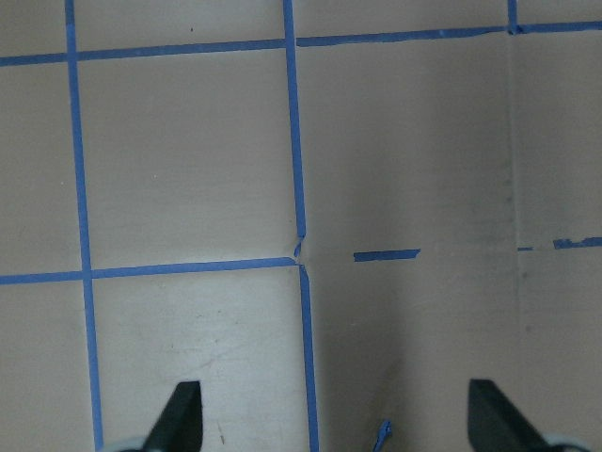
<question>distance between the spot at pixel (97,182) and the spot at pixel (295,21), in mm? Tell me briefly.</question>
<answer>~284 mm</answer>
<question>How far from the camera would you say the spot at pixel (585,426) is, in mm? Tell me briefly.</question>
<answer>491 mm.</answer>
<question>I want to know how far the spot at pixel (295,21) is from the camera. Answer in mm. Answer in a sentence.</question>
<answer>I'd estimate 482 mm.</answer>
